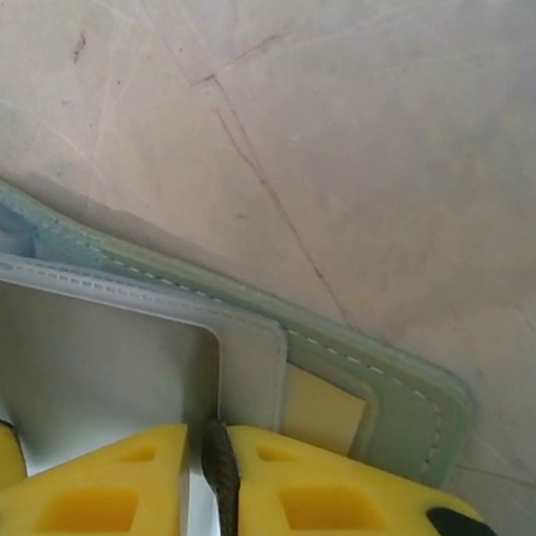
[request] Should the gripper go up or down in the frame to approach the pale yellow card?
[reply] Up
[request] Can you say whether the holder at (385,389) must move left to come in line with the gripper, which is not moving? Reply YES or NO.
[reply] YES
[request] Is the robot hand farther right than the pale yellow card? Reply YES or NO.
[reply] NO
